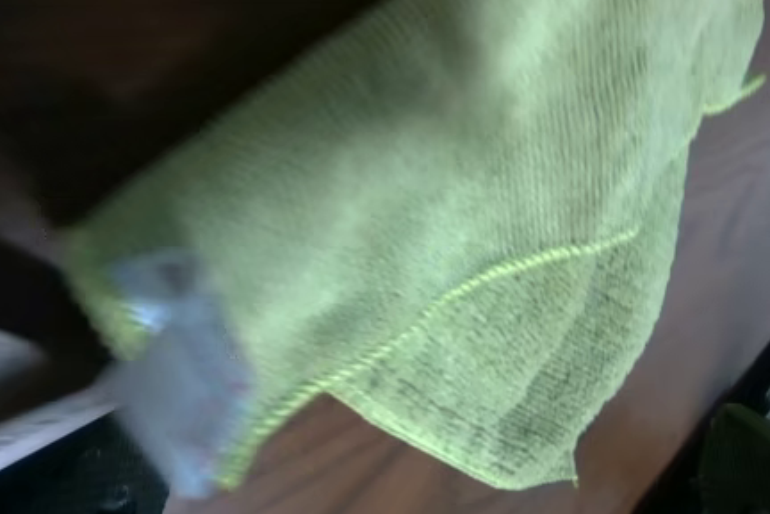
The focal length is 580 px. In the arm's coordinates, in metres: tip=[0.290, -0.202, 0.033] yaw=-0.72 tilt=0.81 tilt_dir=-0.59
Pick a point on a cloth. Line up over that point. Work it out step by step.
Cloth: pixel (421, 206)
Going straight down, the gripper lands at: (304, 348)
Offset right in the picture ~ 0.029 m
Offset up in the picture ~ 0.024 m
Picture right, in the arm's axes = (cos(yaw), sin(yaw)) = (cos(-0.72), sin(-0.72)) = (0.752, -0.659)
Picture up, in the arm's axes = (-sin(yaw), cos(yaw)) = (0.659, 0.752)
Move = offset right * picture right + offset up * picture up = 0.029 * (0.752, -0.659) + 0.024 * (0.659, 0.752) = (0.038, -0.001) m
Goal = tip + move = (0.290, -0.202) + (0.038, -0.001) = (0.328, -0.203) m
Distance to move = sqrt(0.038**2 + (-0.001)**2) = 0.038 m
Lined up already (within 0.02 m)? 0.038 >= 0.02, so no
